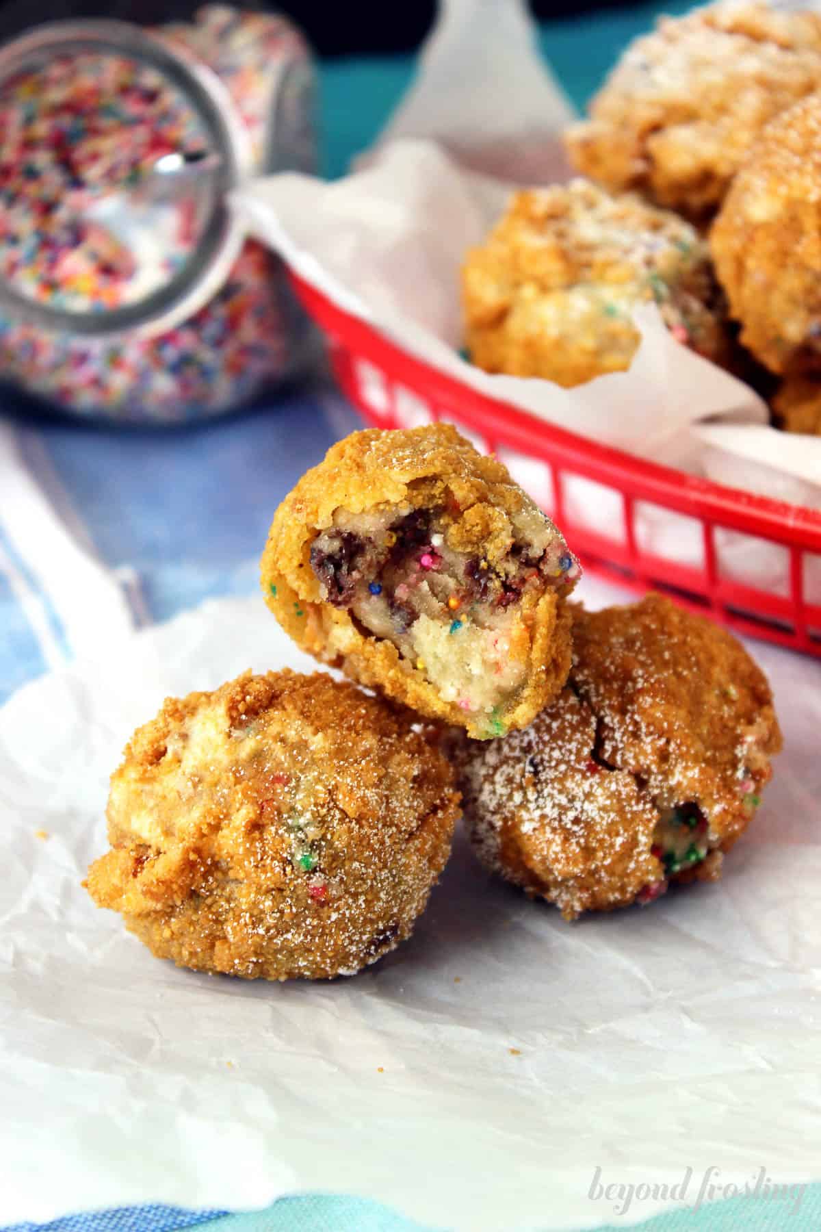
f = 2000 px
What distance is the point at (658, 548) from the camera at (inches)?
12.2 inches.
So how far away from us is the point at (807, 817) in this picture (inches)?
10.9 inches.
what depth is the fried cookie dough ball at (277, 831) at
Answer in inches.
9.5 inches.
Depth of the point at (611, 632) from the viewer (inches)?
10.5 inches.
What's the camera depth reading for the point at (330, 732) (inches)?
9.7 inches.
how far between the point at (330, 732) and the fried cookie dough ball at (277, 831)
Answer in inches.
0.6 inches.
